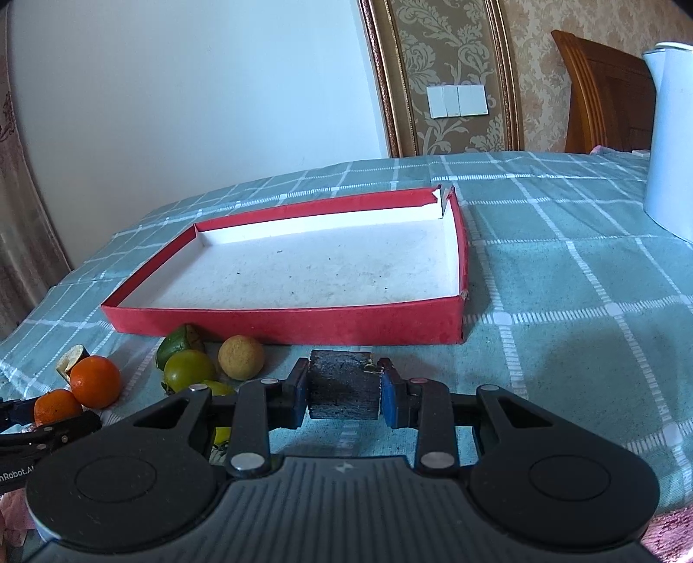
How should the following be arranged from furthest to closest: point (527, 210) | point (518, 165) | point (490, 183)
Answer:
point (518, 165) > point (490, 183) > point (527, 210)

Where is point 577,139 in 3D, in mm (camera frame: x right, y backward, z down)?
(736, -742, -471)

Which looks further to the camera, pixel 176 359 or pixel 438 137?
pixel 438 137

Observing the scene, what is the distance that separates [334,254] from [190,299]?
14.6 centimetres

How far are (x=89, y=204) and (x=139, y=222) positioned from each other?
469 mm

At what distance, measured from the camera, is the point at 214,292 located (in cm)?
28.9

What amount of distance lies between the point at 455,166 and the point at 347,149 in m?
0.45

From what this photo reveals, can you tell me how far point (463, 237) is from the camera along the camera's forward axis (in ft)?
0.71

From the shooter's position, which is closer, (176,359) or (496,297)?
(176,359)

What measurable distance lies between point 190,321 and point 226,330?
0.099 ft

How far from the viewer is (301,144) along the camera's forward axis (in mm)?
840

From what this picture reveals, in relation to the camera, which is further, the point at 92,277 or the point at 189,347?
the point at 92,277

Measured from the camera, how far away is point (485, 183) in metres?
0.40

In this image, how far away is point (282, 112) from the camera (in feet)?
2.59

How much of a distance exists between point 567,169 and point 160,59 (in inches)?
41.07

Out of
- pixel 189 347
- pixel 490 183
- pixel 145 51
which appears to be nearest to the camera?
pixel 189 347

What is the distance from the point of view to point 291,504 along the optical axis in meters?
0.04

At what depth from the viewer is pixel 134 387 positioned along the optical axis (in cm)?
20.1

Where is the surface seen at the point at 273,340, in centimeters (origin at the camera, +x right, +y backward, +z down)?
(-4.6, -20.5, 3.3)

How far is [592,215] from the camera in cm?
27.8

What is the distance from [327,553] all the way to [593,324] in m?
0.21

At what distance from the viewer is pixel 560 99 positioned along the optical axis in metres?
0.74

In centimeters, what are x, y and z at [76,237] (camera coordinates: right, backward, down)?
(-100.1, -89.4, -19.3)
